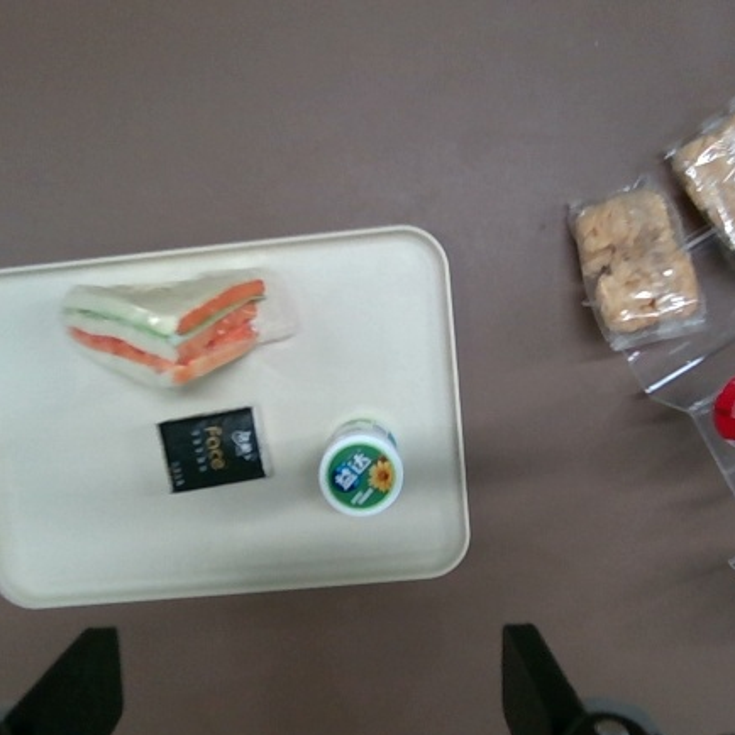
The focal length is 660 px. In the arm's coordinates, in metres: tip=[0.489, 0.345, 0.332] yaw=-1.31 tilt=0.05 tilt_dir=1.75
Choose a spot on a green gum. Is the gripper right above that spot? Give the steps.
Green gum: pixel (358, 468)
Where the gripper would land: (367, 439)
Gap right in the picture ~ -0.006 m
Gap up in the picture ~ -0.019 m
Picture right, in the arm's axes = (cos(yaw), sin(yaw)) = (cos(-1.31), sin(-1.31)) = (0.258, -0.966)
Picture up, in the arm's axes = (-sin(yaw), cos(yaw)) = (0.966, 0.258)
Move = gap right * picture right + gap up * picture up = -0.006 * (0.258, -0.966) + (-0.019) * (0.966, 0.258) = (-0.020, 0.001) m
New position = tip + move = (0.489, 0.345) + (-0.020, 0.001) = (0.469, 0.346) m
Length of the move = sqrt((-0.020)**2 + 0.001**2) = 0.02002 m
Lined up (within 0.02 m)? 0.02002 >= 0.02, so no
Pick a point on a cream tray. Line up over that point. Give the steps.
Cream tray: pixel (65, 507)
Where the gripper would land: (367, 439)
Gap right in the picture ~ -0.243 m
Gap up in the picture ~ -0.066 m
Picture right, in the arm's axes = (cos(yaw), sin(yaw)) = (cos(-1.31), sin(-1.31)) = (0.258, -0.966)
Picture up, in the arm's axes = (-sin(yaw), cos(yaw)) = (0.966, 0.258)
Move = gap right * picture right + gap up * picture up = -0.243 * (0.258, -0.966) + (-0.066) * (0.966, 0.258) = (-0.126, 0.218) m
New position = tip + move = (0.489, 0.345) + (-0.126, 0.218) = (0.363, 0.563) m
Length of the move = sqrt((-0.126)**2 + 0.218**2) = 0.252 m
Lined up already (within 0.02 m)? 0.252 >= 0.02, so no
